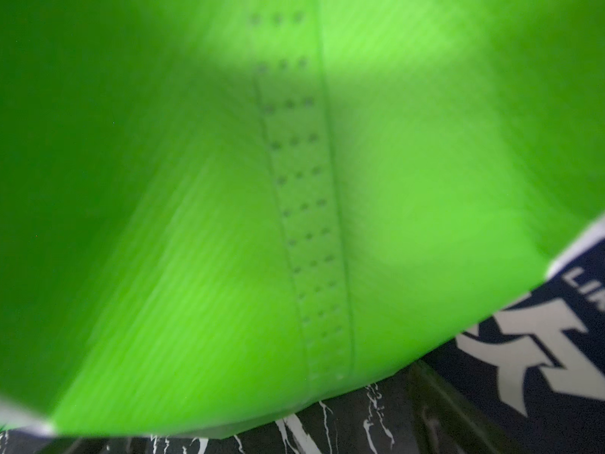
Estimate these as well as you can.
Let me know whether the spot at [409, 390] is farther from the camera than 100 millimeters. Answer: Nope
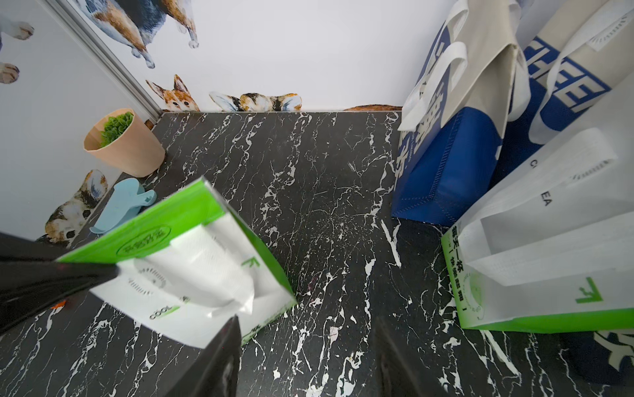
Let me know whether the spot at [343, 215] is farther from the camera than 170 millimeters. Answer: Yep
